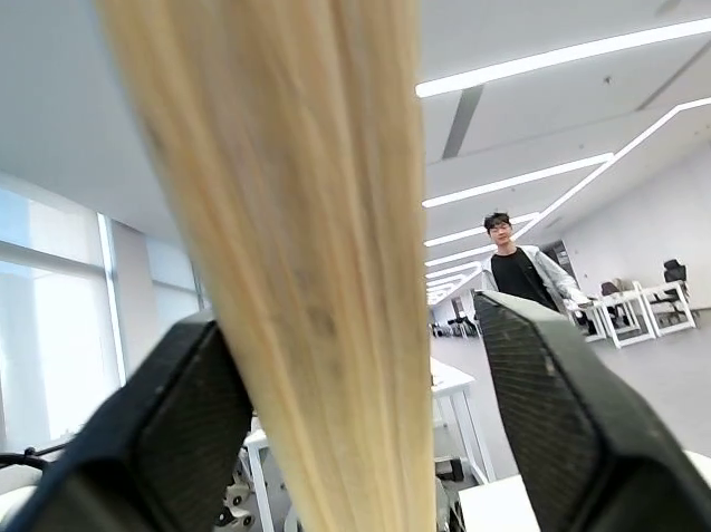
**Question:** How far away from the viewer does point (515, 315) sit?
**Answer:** 7.5 cm

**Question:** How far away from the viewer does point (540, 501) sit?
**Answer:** 6.4 cm

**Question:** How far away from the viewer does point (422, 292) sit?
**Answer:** 6.7 cm

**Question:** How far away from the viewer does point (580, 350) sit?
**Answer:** 6.0 cm

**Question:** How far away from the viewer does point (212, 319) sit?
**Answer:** 7.3 cm

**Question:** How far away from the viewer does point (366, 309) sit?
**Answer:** 6.5 cm

